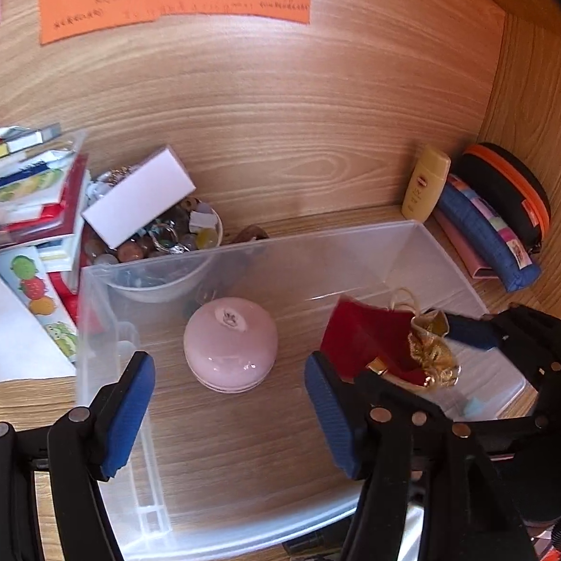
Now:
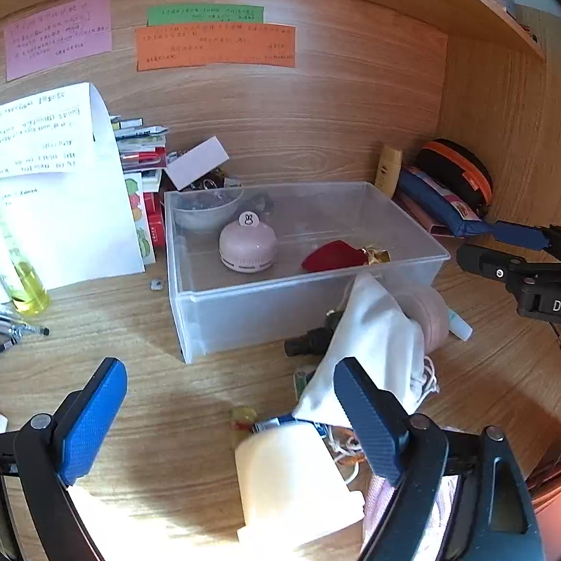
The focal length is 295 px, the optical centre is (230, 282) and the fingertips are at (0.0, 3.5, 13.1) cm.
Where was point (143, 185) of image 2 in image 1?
[44, 262]
